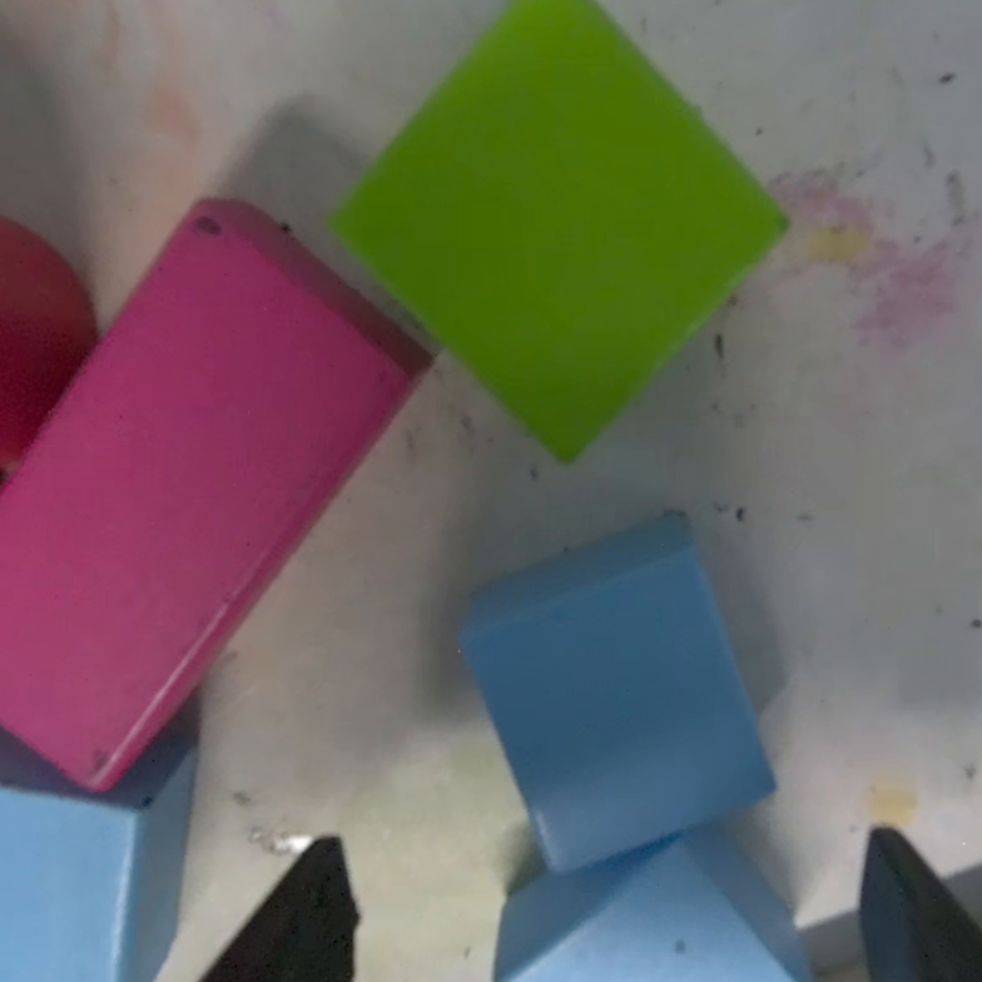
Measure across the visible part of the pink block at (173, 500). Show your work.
Real size ≈ 2.8 cm
Edges: (54, 413), (274, 574)
Size in the image = √((274 - 54)² + (574 - 413)²) = 273 px
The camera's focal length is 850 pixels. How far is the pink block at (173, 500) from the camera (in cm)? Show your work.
Distance = focal length × real size / size in the image = 850 × 2.8 / 273 = 8.7 cm
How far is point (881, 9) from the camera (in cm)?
10.0
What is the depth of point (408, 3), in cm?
10.0
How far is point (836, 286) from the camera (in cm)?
10.5
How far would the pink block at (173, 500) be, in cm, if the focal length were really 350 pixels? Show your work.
Distance = focal length × real size / size in the image = 350 × 2.8 / 273 = 3.6 cm
